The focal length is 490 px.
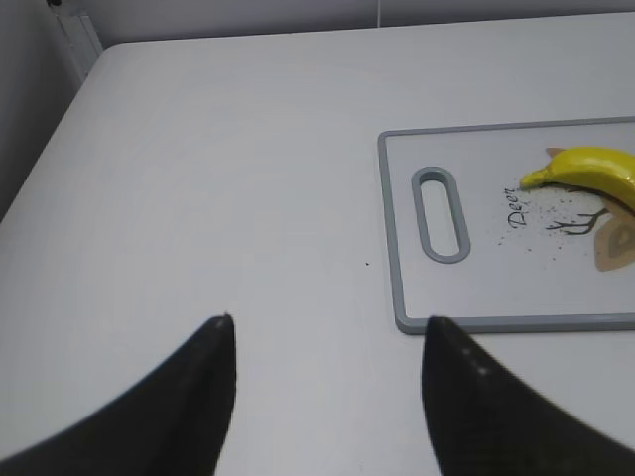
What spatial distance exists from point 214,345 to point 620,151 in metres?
0.430

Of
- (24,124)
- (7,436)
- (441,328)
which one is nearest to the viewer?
(441,328)

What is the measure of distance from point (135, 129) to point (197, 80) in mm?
106

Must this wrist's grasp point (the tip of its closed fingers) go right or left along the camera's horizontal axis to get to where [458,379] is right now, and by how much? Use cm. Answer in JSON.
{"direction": "right", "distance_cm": 2.4}

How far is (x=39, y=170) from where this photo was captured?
1.761 feet

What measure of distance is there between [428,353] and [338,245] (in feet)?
1.025

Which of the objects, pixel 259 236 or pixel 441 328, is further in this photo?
pixel 259 236

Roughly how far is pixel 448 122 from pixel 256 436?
1.178 ft

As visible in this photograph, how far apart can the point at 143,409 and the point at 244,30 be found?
69.2 cm

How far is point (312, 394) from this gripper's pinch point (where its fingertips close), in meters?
0.241

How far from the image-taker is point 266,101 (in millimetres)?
573

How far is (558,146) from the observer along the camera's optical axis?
1.541 ft

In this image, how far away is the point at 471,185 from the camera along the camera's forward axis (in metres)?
0.449

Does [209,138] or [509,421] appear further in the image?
[209,138]

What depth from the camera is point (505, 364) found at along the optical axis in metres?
0.346

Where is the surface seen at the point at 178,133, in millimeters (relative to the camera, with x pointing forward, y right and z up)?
(552, -161, 102)

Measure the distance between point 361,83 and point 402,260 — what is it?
0.261 metres

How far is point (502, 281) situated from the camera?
38.2 centimetres

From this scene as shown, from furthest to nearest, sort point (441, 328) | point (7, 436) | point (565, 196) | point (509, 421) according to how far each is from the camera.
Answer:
1. point (565, 196)
2. point (7, 436)
3. point (441, 328)
4. point (509, 421)

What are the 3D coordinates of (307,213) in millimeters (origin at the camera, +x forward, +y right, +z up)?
(453, -12, 9)

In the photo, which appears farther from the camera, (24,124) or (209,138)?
(24,124)

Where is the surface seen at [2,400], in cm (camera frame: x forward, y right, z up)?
(36.5, -23.7, -13.2)

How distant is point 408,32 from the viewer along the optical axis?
63.8cm

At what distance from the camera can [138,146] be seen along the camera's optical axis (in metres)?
0.545

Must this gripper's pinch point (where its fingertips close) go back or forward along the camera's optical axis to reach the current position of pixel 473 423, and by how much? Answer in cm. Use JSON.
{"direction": "back", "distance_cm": 3.4}

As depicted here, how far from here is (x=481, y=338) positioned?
14.21 inches

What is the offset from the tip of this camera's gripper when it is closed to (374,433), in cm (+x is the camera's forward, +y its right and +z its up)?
(20.4, 3.4, -10.7)
